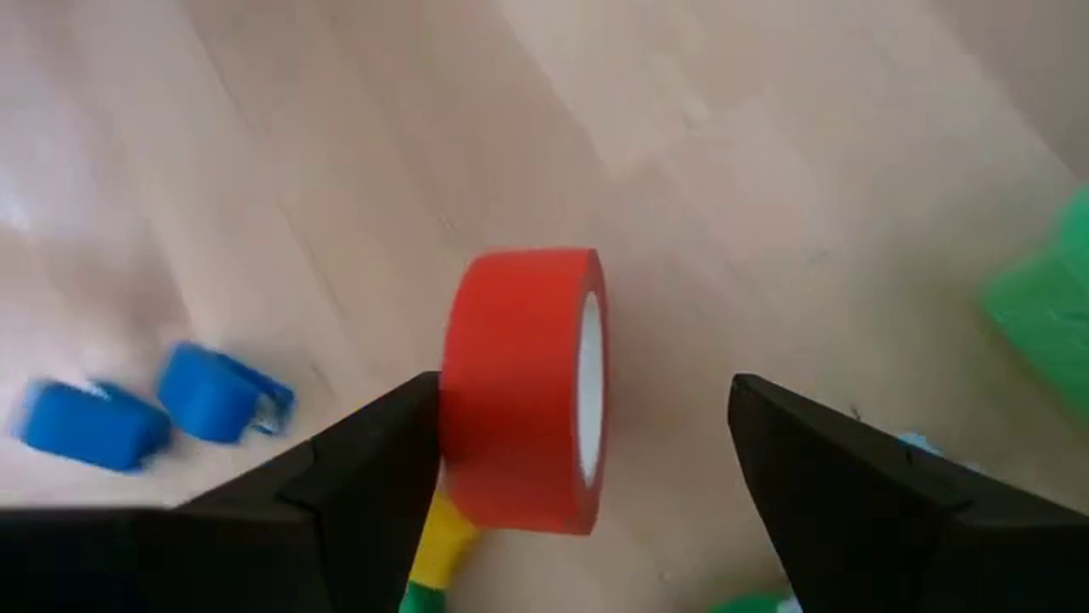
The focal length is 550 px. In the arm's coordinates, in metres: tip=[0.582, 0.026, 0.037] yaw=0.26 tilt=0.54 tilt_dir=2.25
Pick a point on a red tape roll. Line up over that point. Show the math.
Red tape roll: pixel (523, 401)
Spot straight below the gripper: (595, 400)
Offset right in the picture ≈ -0.010 m
Offset up in the picture ≈ 0.001 m
Picture right, in the arm's axes = (cos(yaw), sin(yaw)) = (cos(0.26), sin(0.26)) = (0.966, 0.257)
Picture up, in the arm's axes = (-sin(yaw), cos(yaw)) = (-0.257, 0.966)
Move = offset right * picture right + offset up * picture up = -0.010 * (0.966, 0.257) + 0.001 * (-0.257, 0.966) = (-0.010, -0.002) m
New position = tip + move = (0.582, 0.026) + (-0.010, -0.002) = (0.572, 0.024) m
Distance to move = sqrt((-0.010)^2 + (-0.002)^2) = 0.010 m
Lined up before moving (within 0.02 m)? 0.010 < 0.02, so yes
